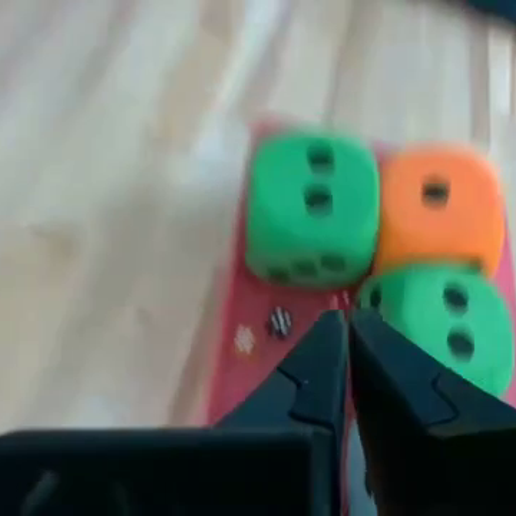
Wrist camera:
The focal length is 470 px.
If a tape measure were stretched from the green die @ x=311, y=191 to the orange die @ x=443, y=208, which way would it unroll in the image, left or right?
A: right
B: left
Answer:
A
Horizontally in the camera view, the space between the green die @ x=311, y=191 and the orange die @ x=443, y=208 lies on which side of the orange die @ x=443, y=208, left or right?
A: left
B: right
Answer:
A
